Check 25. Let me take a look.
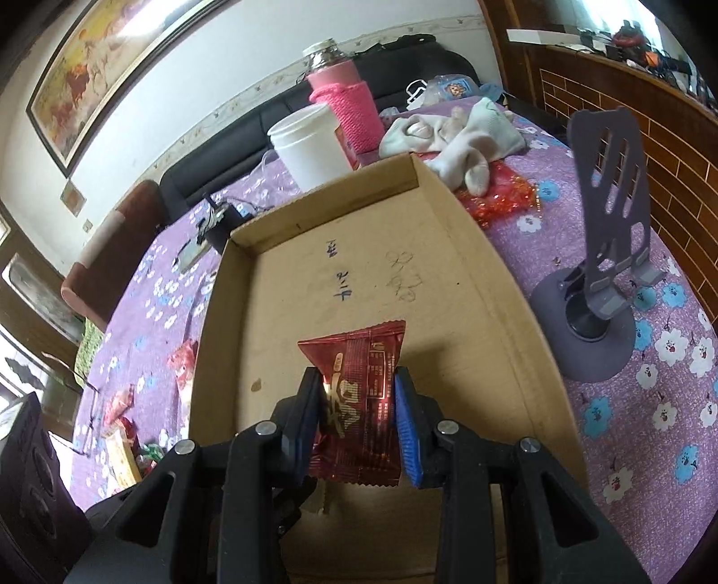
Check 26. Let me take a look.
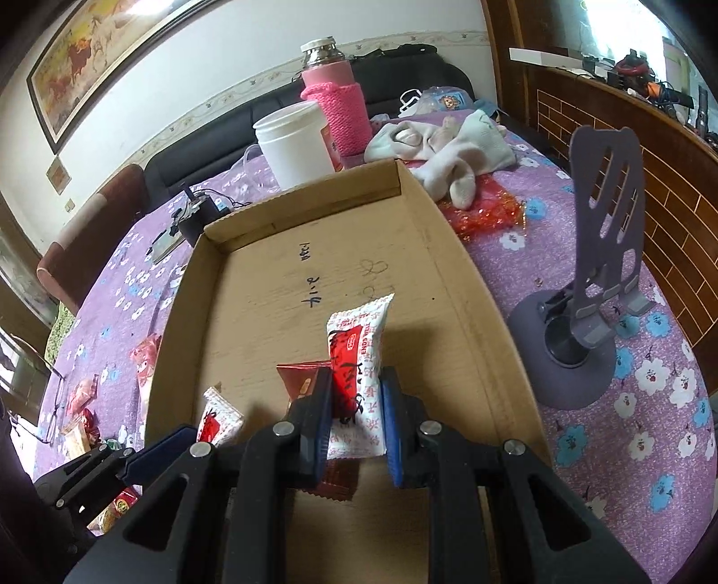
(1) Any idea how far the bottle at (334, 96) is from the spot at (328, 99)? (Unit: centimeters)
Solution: 1.0 cm
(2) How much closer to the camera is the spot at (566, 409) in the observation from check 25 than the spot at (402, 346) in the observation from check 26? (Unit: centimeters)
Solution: 7.5 cm
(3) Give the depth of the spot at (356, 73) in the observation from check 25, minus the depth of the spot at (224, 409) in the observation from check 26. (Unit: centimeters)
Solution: 15.4 cm
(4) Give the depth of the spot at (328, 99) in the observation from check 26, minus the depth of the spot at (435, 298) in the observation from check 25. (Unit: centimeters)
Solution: 11.5 cm
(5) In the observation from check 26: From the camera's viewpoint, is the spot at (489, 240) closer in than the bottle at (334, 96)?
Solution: yes
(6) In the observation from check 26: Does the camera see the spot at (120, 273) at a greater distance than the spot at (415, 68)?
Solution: no
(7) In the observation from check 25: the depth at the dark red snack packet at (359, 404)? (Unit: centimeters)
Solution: 10.9 cm
